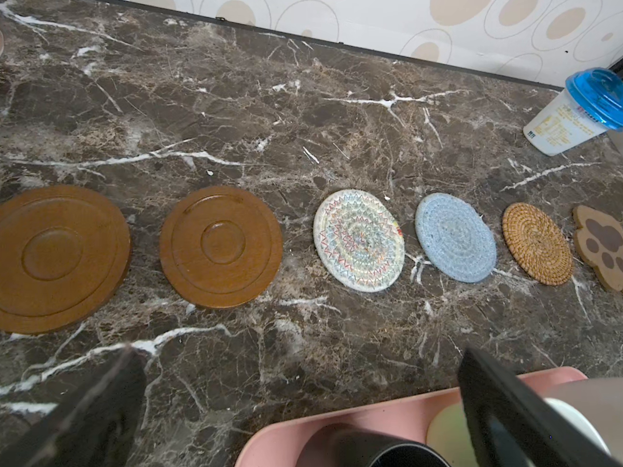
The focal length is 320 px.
In the direction the gripper is pointing, how far off is the tan rattan coaster located at column 537, row 244? No need to be exact.
roughly 28 cm
how much left or right till im lined up with the blue-grey woven coaster located at column 455, row 238
No need to be exact.
18 cm to the right
do i go right to grab the brown wooden disc located at column 45, row 258? True or false?
false
How far ahead, along the approach direction, is the blue-grey woven coaster located at column 455, row 238 from the gripper fingers? No need to be exact.
roughly 25 cm
Find: distance between gripper tips and the whitish woven coaster located at column 359, row 245. No need to be exact.
roughly 25 cm
left shift needed to align gripper with the tan rattan coaster located at column 537, row 244? True or false?
false
